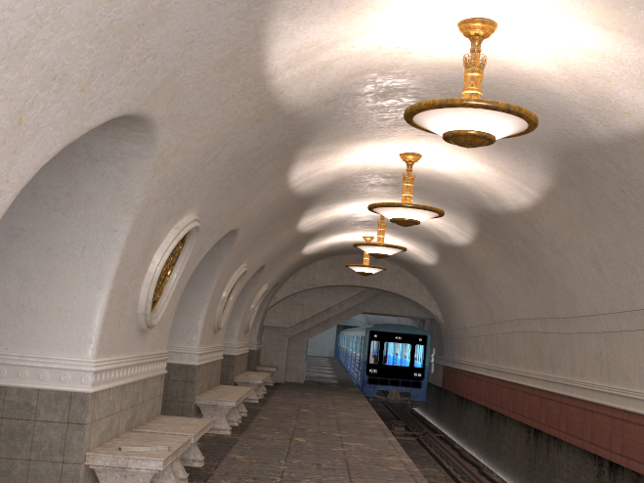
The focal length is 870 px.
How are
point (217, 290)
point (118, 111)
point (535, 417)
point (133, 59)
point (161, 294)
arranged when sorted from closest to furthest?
point (133, 59) < point (118, 111) < point (161, 294) < point (217, 290) < point (535, 417)

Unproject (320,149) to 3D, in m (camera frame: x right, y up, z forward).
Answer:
(-0.02, 1.08, 10.17)

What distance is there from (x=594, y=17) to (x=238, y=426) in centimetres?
979

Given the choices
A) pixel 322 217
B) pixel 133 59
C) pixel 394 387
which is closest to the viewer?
pixel 133 59

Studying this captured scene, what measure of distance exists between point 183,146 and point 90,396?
2083 mm

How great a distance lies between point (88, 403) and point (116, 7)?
12.2ft

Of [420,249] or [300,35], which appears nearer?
[300,35]

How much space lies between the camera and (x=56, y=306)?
22.8ft

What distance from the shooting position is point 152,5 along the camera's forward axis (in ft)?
14.3

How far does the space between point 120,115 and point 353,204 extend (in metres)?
10.6

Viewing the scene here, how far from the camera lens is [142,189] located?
6.56 m

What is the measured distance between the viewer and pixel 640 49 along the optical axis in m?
6.11

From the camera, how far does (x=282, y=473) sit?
9.74 metres

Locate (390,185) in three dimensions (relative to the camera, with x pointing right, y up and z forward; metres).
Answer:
(1.09, 0.89, 13.69)

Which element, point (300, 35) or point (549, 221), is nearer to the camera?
point (300, 35)

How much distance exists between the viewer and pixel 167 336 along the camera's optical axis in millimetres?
10062

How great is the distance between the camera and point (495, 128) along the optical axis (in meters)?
6.23

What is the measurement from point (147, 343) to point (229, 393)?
5383 mm

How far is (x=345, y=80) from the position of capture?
766 centimetres

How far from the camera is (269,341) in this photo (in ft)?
88.5

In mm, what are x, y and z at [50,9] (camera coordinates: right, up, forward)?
(-1121, 961, 3651)

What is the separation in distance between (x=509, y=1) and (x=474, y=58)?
0.57 meters

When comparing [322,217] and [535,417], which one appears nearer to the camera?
[535,417]
